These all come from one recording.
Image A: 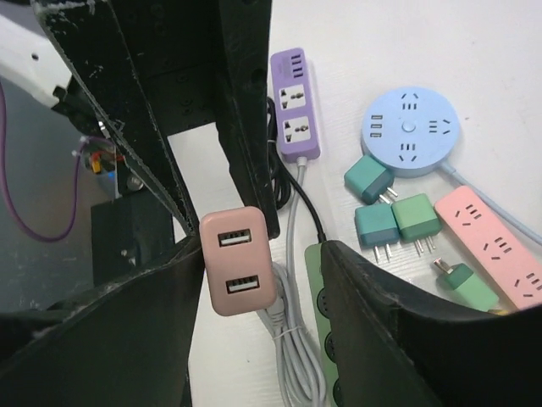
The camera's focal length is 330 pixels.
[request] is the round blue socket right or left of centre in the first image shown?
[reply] Right.
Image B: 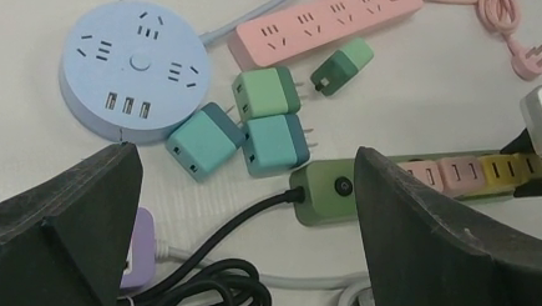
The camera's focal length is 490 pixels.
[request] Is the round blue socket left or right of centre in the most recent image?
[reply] Left.
